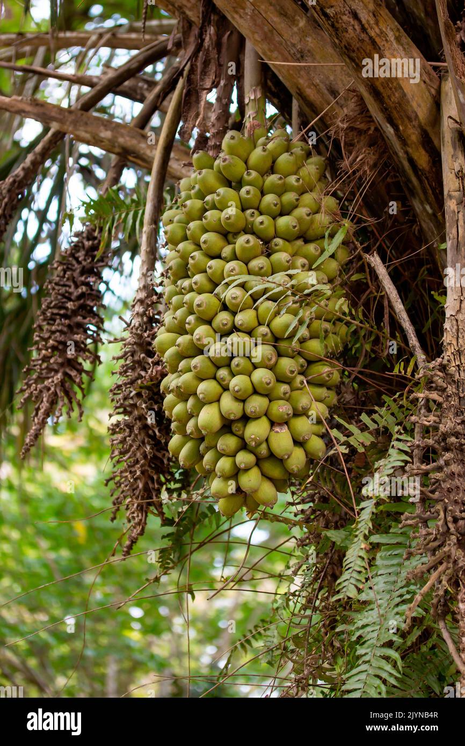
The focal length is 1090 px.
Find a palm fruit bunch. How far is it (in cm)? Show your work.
Pixel: (251, 316)
Edges: (245, 507), (260, 131)
Apparent size = √((260 - 245)² + (507 - 131)²) = 376 px
Actual size ≈ 82.0 cm
Depth = focal length × actual size / apparent size = 1090 × 82.0 / 376 = 237.7 cm
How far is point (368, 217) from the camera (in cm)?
265.9
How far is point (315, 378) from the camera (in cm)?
237.0
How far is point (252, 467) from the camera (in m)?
2.29
